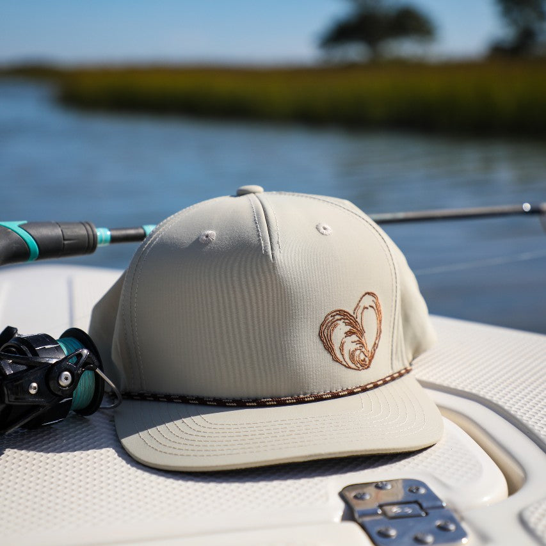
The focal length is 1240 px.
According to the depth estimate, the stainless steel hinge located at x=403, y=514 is five hundred ninety millimetres from the camera.
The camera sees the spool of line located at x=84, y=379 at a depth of six hundred seventy-seven millimetres.
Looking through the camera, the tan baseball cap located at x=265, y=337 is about six hundred seventy-two millimetres away.
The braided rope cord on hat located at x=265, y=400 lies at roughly six hundred sixty-eight millimetres from the camera.
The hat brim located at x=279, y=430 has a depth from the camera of six hundred forty-six millimetres.
